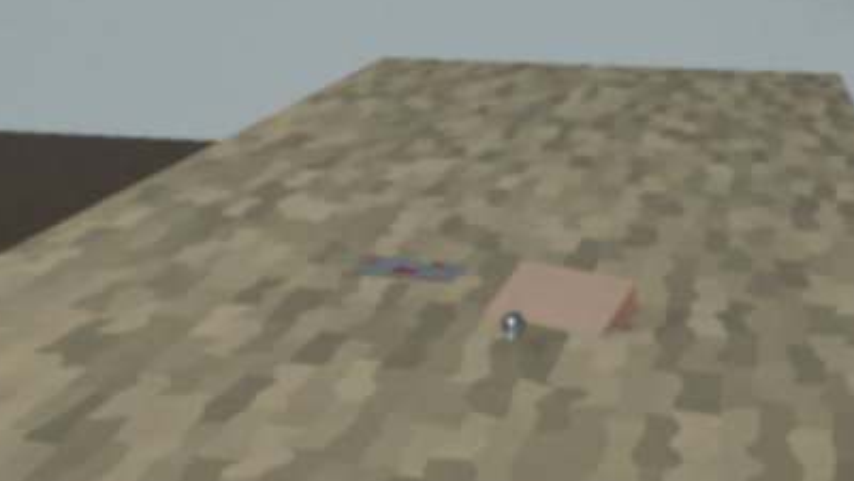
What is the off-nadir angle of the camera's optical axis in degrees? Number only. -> 74
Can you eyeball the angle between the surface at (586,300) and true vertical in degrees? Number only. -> 64
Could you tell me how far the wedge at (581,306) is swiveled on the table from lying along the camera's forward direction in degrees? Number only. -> 54
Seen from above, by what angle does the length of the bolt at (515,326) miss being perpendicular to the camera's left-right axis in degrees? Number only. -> 13
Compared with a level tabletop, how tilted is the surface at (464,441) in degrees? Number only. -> 0
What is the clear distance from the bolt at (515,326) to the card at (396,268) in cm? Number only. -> 12.9
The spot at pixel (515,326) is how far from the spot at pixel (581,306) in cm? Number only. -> 6.9
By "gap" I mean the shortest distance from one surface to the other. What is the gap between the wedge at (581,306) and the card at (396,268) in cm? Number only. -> 6.3
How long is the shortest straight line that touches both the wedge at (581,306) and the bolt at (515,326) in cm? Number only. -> 2.6
